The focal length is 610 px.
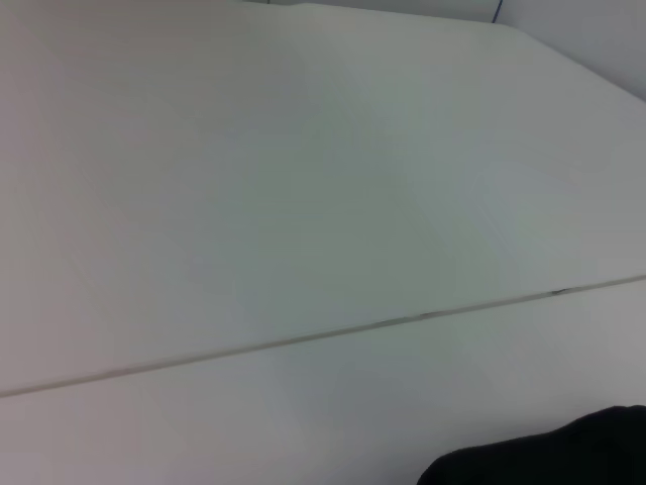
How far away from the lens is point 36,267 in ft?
1.048

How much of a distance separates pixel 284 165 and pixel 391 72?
289mm

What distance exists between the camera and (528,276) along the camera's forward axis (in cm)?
42.3

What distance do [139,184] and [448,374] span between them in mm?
227

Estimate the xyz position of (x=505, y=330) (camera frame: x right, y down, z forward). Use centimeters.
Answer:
(11.3, 5.1, 36.8)

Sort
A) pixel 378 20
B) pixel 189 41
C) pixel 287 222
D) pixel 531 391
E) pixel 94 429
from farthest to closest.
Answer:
1. pixel 378 20
2. pixel 189 41
3. pixel 287 222
4. pixel 531 391
5. pixel 94 429

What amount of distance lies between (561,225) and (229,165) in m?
0.267

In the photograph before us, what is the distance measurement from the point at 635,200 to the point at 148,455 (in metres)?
0.498

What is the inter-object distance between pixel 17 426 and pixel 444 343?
0.708 feet

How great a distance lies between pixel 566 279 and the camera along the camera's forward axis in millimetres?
431

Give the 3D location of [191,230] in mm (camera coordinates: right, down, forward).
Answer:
(-76, -9, 375)

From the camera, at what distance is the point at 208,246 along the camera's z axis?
367 millimetres

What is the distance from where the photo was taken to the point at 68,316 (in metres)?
0.297

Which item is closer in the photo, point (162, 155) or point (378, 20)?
point (162, 155)

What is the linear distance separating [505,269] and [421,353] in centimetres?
12.2

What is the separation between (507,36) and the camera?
95.8 cm

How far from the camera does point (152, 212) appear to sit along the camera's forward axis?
38.0cm

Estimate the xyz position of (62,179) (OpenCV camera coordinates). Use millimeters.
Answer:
(-158, -42, 386)

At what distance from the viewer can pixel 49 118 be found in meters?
0.443

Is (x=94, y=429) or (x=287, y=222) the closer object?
(x=94, y=429)

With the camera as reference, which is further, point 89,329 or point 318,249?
point 318,249

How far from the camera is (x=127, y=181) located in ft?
1.317

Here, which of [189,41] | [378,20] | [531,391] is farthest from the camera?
[378,20]
